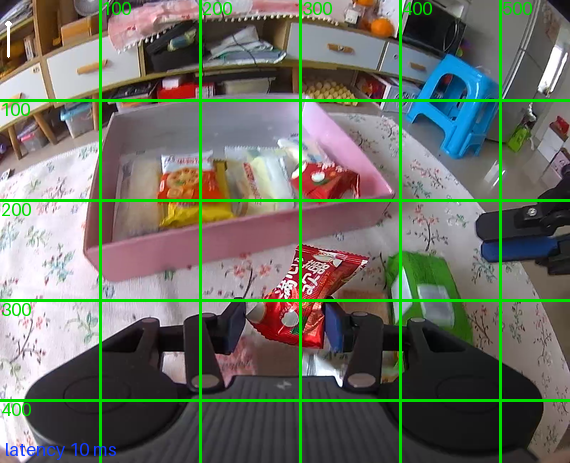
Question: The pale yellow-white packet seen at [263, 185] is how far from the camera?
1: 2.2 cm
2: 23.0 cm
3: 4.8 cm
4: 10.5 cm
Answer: 2: 23.0 cm

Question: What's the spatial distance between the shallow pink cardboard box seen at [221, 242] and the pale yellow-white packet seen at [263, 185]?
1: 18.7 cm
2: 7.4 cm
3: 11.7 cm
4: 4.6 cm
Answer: 2: 7.4 cm

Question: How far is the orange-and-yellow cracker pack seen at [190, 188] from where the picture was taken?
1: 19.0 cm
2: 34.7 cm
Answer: 1: 19.0 cm

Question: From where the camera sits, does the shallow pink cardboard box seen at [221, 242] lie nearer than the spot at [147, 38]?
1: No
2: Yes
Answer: 2: Yes

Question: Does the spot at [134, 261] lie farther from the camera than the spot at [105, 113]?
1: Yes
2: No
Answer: 2: No

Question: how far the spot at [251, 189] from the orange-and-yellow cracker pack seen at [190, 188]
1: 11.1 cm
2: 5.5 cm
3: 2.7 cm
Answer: 2: 5.5 cm

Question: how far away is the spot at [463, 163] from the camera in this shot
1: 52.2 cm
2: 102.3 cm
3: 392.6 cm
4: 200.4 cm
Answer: 2: 102.3 cm

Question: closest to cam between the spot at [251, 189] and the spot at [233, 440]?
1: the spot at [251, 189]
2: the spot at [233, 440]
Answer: 2: the spot at [233, 440]

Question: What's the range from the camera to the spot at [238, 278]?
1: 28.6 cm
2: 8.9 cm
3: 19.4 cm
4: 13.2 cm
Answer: 3: 19.4 cm

